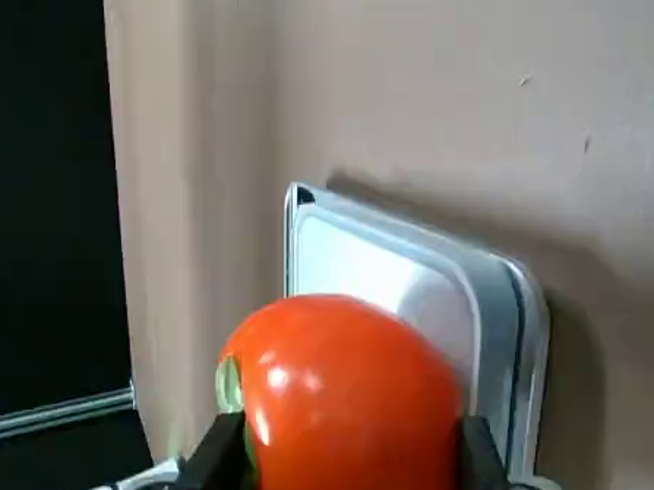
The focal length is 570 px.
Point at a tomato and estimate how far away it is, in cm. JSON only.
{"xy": [353, 430], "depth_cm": 12.9}
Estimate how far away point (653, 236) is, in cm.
15.5
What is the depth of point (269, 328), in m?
0.150
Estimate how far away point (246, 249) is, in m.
0.467
